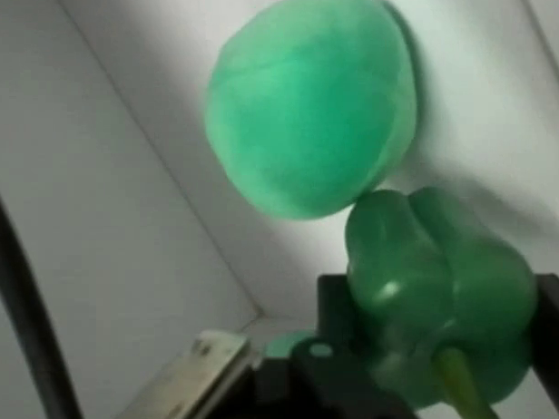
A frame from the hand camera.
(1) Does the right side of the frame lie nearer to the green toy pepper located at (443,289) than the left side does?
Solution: yes
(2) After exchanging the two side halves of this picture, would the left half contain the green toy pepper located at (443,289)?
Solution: yes
